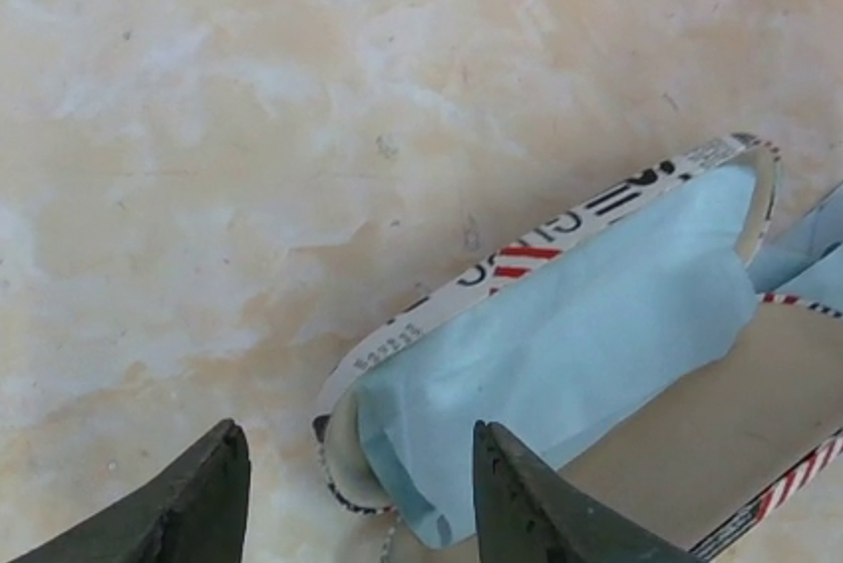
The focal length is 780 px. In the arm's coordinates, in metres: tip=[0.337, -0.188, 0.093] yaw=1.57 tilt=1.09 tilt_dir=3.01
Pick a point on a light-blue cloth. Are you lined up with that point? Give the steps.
Light-blue cloth: pixel (565, 343)
Going straight down, the gripper lands at: (323, 456)
Offset right in the image ≈ 0.076 m
Offset up in the image ≈ 0.035 m
Image right, in the arm's axes = (cos(yaw), sin(yaw)) = (cos(1.57), sin(1.57)) = (0.001, 1.000)
Image up, in the arm's axes = (-sin(yaw), cos(yaw)) = (-1.000, 0.001)
Move = offset right · image right + offset up · image up = 0.076 · (0.001, 1.000) + 0.035 · (-1.000, 0.001) = (-0.035, 0.076) m
Target = tip + move = (0.337, -0.188) + (-0.035, 0.076) = (0.302, -0.112) m
Length of the move = √((-0.035)² + 0.076²) = 0.084 m
Lined up (within 0.02 m)? 0.084 ≥ 0.02, so no
